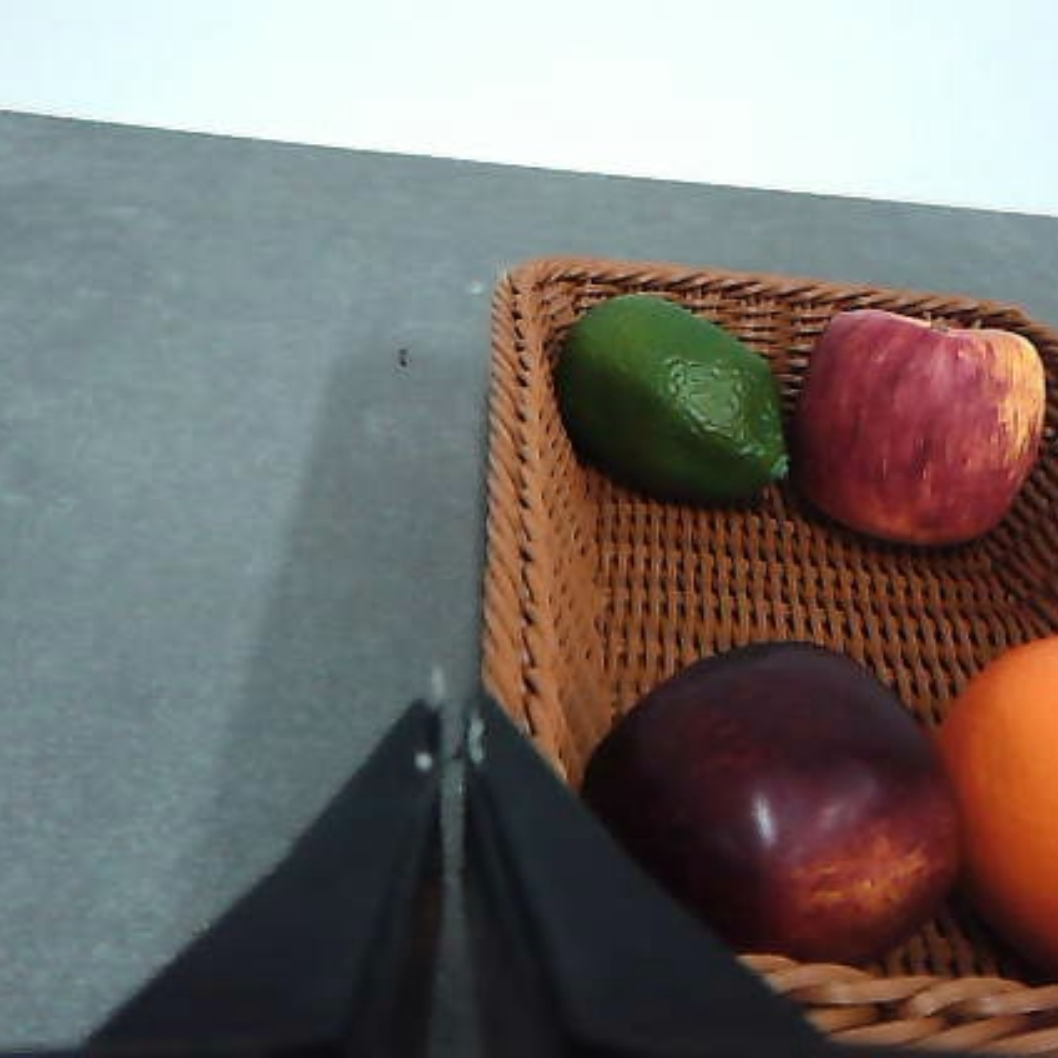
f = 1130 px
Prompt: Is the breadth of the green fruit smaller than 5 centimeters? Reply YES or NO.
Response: NO

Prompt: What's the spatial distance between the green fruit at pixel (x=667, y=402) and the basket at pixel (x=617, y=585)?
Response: about 6.0 centimeters

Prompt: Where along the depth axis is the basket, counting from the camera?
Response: about 33.3 centimeters

